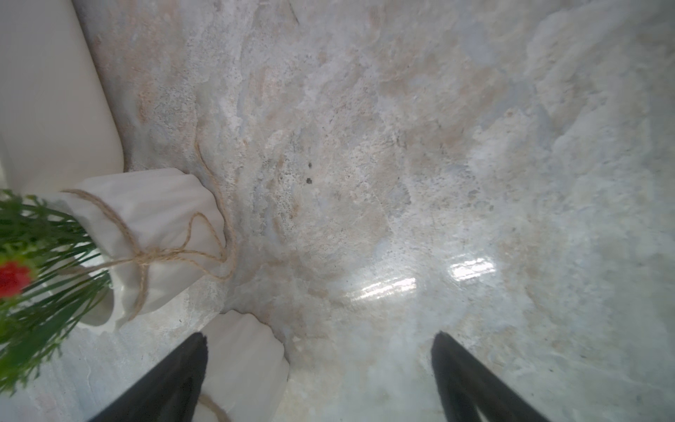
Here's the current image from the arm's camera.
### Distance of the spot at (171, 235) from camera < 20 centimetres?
Yes.

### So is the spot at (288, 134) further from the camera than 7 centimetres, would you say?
Yes.

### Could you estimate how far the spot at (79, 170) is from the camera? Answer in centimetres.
18.1 centimetres.

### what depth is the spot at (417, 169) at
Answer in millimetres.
151 millimetres.

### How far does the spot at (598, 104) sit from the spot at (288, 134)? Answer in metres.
0.170 metres.

